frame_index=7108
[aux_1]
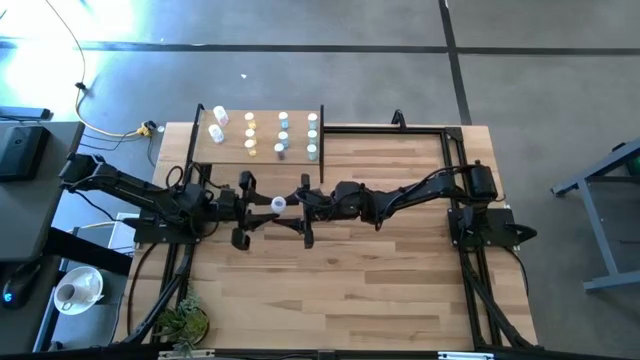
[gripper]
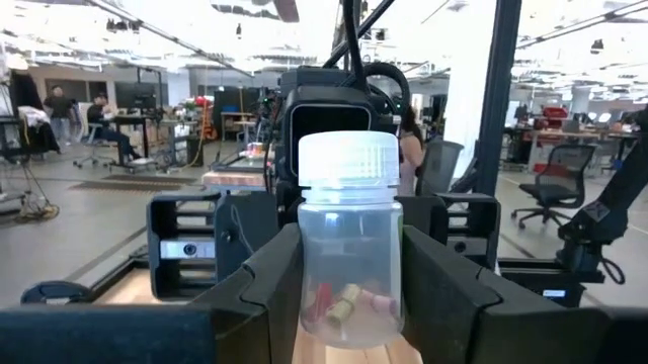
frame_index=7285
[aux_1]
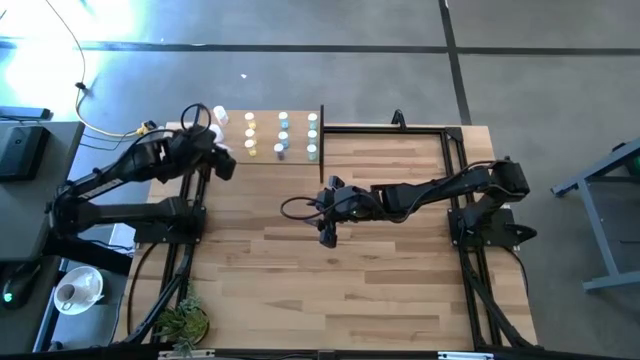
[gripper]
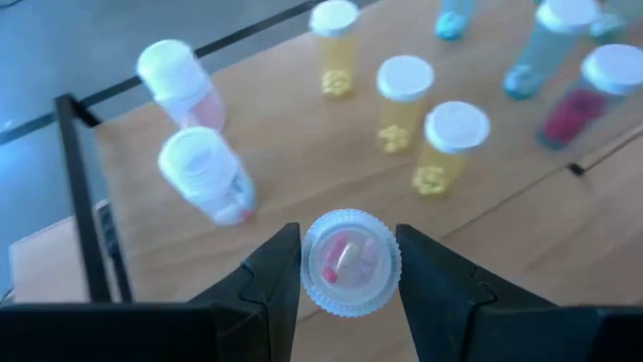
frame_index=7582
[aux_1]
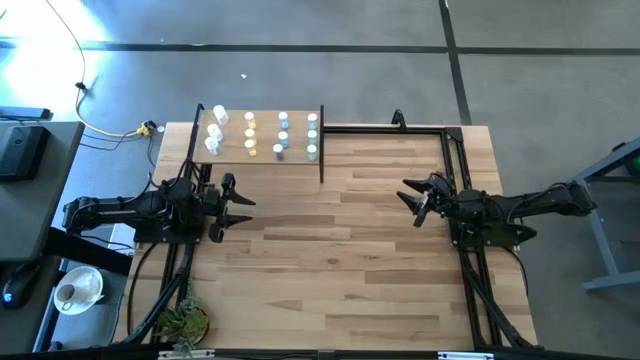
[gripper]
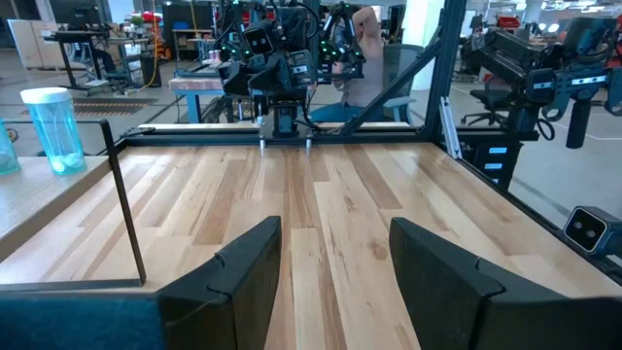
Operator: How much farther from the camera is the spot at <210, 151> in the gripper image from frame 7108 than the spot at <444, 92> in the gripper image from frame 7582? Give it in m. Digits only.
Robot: 5.0
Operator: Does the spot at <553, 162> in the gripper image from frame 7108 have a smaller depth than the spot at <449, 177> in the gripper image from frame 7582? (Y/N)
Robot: N
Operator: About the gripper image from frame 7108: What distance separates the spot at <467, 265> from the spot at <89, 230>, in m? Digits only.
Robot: 3.8
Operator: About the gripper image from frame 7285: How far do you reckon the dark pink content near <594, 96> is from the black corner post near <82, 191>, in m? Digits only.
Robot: 0.3
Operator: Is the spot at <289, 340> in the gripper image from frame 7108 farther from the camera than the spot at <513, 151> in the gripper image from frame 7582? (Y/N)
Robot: N
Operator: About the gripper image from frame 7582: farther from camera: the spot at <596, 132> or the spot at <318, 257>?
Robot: spot at <596, 132>
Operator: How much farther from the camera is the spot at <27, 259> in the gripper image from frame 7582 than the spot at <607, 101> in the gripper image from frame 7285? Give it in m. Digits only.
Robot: 0.2
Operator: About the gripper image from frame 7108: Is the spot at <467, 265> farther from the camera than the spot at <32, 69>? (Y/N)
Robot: N
